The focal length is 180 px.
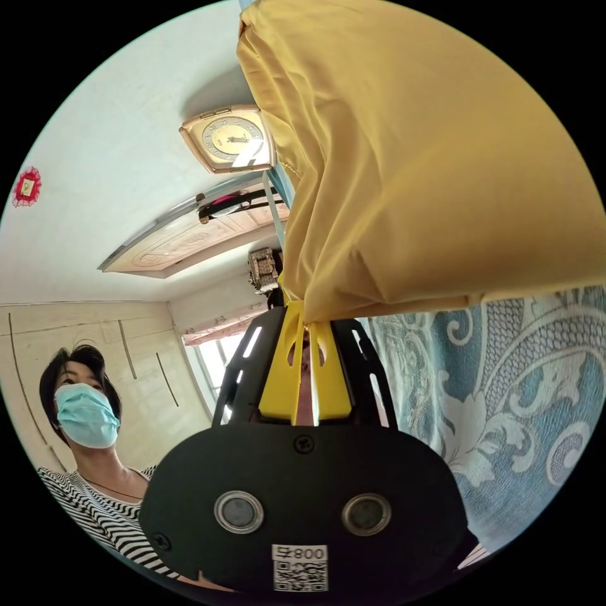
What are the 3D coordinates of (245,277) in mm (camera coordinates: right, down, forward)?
(-957, -474, 2689)

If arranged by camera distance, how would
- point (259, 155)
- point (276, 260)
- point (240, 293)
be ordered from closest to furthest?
point (259, 155), point (276, 260), point (240, 293)

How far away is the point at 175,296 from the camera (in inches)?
97.12

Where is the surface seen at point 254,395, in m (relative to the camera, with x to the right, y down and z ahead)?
(-0.020, 0.035, 0.063)

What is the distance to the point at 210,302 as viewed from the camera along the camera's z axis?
2656 millimetres

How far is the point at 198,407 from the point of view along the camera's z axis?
2.599 m

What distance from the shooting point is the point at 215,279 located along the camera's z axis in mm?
2513

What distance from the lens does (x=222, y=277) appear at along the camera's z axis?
254.1 cm

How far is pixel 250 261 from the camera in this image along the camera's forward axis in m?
1.962

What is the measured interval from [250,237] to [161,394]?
2.566 m

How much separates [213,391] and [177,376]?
2.769ft

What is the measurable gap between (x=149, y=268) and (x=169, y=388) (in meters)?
1.895

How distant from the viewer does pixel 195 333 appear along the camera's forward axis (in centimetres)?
265.4

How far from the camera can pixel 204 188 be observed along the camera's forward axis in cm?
74.9

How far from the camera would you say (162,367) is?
2115 millimetres

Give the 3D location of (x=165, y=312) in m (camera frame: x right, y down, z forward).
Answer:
(-2.431, 0.085, 2.488)

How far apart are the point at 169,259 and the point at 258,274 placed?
3.258 ft

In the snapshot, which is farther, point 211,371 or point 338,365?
point 211,371

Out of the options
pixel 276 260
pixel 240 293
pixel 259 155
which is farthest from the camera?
pixel 240 293

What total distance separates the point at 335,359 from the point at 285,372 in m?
0.023

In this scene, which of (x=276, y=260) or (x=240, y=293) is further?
(x=240, y=293)

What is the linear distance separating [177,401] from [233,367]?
129.47 inches
